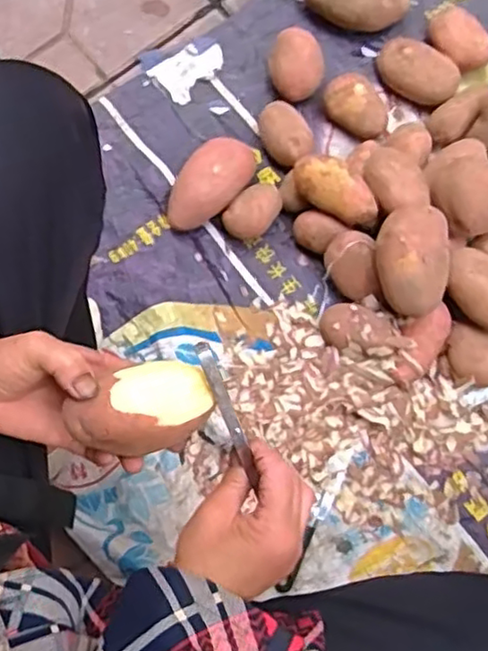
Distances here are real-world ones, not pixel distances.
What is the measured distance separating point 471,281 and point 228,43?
47.8 centimetres

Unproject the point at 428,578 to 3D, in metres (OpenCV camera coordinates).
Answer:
(0.141, 0.195, 0.497)

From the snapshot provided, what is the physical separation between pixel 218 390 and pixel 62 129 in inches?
9.40

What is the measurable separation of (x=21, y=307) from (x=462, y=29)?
75.7 centimetres

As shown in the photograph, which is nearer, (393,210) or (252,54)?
(393,210)

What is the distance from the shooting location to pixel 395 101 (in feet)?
3.065

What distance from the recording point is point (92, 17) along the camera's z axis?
0.946m

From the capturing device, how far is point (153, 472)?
2.536 feet

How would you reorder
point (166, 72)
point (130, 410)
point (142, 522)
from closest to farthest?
1. point (130, 410)
2. point (142, 522)
3. point (166, 72)

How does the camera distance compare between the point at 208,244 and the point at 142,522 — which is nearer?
the point at 142,522

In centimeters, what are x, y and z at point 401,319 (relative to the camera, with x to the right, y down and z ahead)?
(19.3, -0.5, 82.3)

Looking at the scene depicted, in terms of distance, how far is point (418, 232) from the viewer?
0.765 metres

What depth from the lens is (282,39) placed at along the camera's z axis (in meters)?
0.888

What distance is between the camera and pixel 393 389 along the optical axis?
81.4 cm

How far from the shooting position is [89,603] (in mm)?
416

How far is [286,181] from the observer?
87.0 cm

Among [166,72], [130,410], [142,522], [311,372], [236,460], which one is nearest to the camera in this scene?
[130,410]

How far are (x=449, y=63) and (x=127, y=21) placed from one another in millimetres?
447

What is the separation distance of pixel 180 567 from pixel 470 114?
28.21 inches

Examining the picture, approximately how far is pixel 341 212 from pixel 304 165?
7.2 centimetres

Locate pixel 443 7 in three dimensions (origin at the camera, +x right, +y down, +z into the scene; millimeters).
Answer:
(268, -432, 946)

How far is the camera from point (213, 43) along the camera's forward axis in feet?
3.083

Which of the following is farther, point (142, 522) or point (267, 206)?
point (267, 206)
